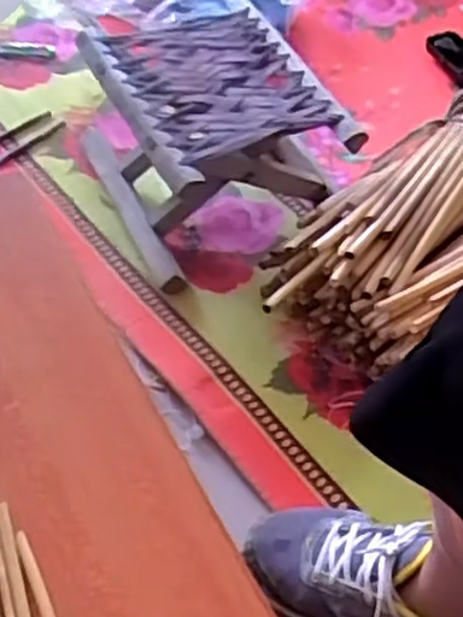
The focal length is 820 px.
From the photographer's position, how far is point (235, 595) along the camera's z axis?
1.565 ft

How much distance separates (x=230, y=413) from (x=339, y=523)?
0.17 metres

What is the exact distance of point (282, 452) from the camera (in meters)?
0.78

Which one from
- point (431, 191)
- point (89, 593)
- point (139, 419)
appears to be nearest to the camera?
point (89, 593)

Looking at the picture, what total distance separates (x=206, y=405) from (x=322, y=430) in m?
0.12

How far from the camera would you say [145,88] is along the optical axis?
0.88 meters

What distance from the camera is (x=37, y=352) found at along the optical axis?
0.59 metres

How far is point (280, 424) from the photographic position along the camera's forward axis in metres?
0.80

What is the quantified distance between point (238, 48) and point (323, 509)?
52.2 centimetres

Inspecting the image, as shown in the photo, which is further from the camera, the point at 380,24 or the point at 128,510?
the point at 380,24

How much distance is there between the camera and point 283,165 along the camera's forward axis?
3.070 feet

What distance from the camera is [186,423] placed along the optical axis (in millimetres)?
814

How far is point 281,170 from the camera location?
92.9 cm

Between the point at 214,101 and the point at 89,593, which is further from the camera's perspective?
the point at 214,101

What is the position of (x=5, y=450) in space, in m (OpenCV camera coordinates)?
(-0.149, 0.094, 0.540)

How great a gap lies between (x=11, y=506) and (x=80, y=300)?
6.91 inches

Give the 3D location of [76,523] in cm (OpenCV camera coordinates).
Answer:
(-9.6, 13.4, 50.6)

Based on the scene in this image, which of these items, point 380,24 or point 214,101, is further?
point 380,24

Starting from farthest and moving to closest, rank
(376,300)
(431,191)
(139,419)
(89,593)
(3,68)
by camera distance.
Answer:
(3,68)
(431,191)
(376,300)
(139,419)
(89,593)

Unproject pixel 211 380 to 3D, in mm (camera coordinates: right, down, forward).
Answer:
(-20, 73, 831)

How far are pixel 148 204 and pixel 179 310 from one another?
191 mm

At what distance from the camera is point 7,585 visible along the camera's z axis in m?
0.47

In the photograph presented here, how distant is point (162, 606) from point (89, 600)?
42 mm
